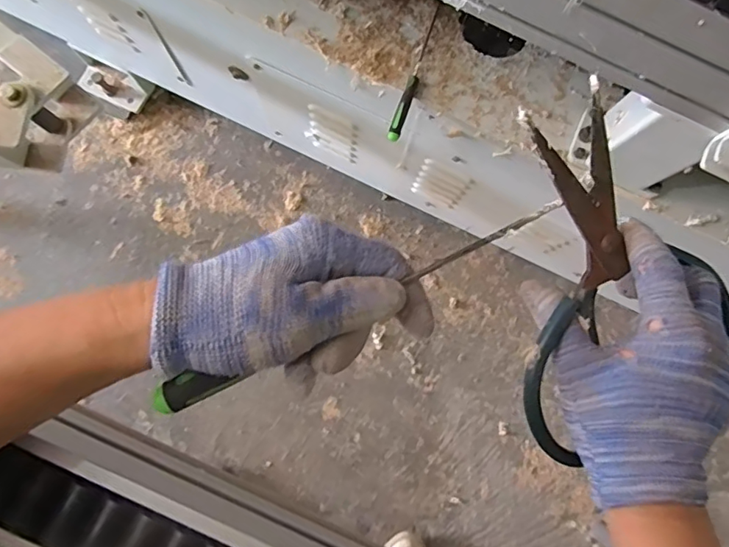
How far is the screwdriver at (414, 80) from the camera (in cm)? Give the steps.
Opposite edges: (441, 4), (390, 140)
True size across the line of sight ≈ 18.6 cm
Size in the image = √((441 - 390)² + (140 - 4)²) = 145 px
Focal length ≈ 520 px
Distance = focal length · true size / size in the image = 520 · 18.6 / 145 = 66.7 cm
